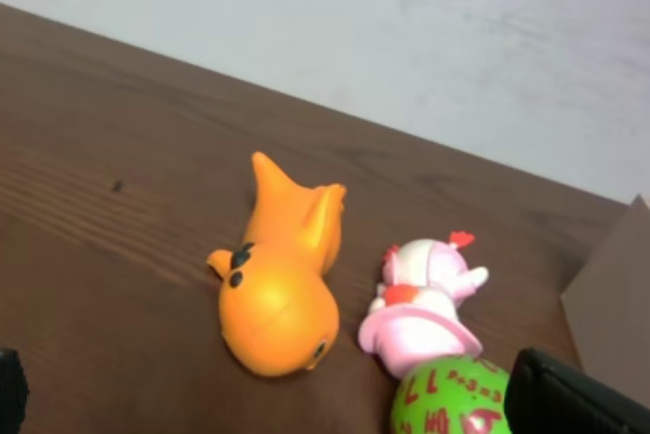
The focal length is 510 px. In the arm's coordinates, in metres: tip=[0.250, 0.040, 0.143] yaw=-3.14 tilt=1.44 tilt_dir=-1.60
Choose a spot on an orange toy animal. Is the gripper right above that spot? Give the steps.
Orange toy animal: at (276, 300)
Going straight down, the gripper lands: below the image
Offset right in the image ≈ 0.033 m
Offset up in the image ≈ 0.122 m
Image right, in the arm's axes = (cos(yaw), sin(yaw)) = (cos(-3.14), sin(-3.14)) = (-1.000, -0.002)
Image up, in the arm's axes = (-sin(yaw), cos(yaw)) = (0.002, -1.000)
Move = offset right × image right + offset up × image up = 0.033 × (-1.000, -0.002) + 0.122 × (0.002, -1.000) = (-0.033, -0.122) m
New position = tip + move = (0.250, 0.040) + (-0.033, -0.122) = (0.217, -0.082) m
Distance to move = √((-0.033)² + (-0.122)²) = 0.126 m
Lined up (within 0.02 m)? 0.126 ≥ 0.02, so no
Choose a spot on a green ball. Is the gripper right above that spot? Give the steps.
Green ball: at (450, 430)
Going straight down, the gripper lands: below the image
Offset right in the image ≈ 0.110 m
Offset up in the image ≈ 0.066 m
Image right, in the arm's axes = (cos(yaw), sin(yaw)) = (cos(-3.14), sin(-3.14)) = (-1.000, -0.002)
Image up, in the arm's axes = (-sin(yaw), cos(yaw)) = (0.002, -1.000)
Move = offset right × image right + offset up × image up = 0.110 × (-1.000, -0.002) + 0.066 × (0.002, -1.000) = (-0.110, -0.066) m
New position = tip + move = (0.250, 0.040) + (-0.110, -0.066) = (0.140, -0.026) m
Distance to move = √((-0.110)² + (-0.066)²) = 0.128 m
Lined up (within 0.02 m)? 0.128 ≥ 0.02, so no
